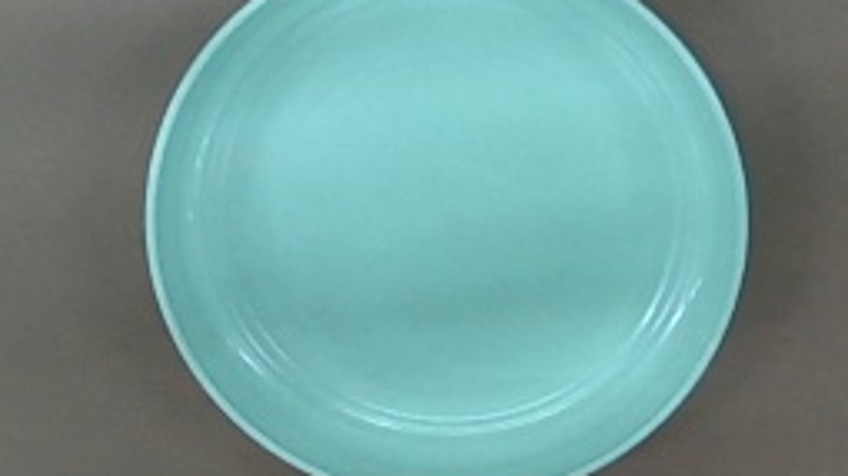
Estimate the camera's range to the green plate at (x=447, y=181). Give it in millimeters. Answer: 442
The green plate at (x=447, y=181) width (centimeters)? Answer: 19.6
